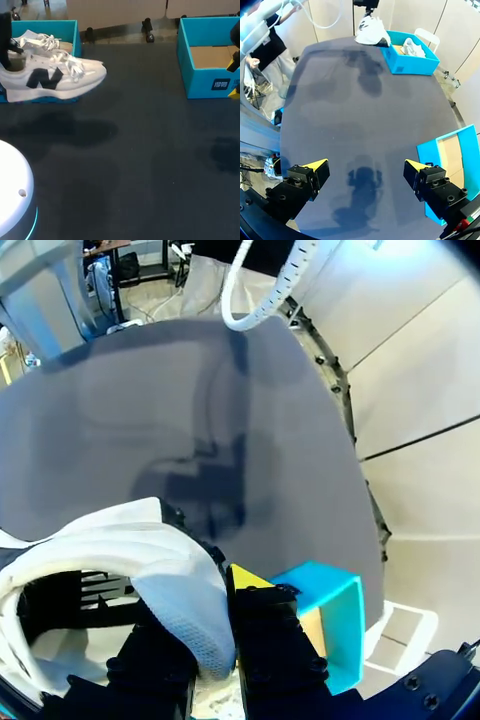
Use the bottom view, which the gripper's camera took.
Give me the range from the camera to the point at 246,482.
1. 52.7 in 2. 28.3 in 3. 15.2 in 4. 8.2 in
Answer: 3
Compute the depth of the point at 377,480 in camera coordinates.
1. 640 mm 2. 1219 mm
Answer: 2
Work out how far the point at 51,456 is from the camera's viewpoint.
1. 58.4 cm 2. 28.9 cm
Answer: 2
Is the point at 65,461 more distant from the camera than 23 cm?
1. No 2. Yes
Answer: 2
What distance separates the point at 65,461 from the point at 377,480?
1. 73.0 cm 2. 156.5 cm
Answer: 2
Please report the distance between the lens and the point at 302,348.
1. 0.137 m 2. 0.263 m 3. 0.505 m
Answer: 3
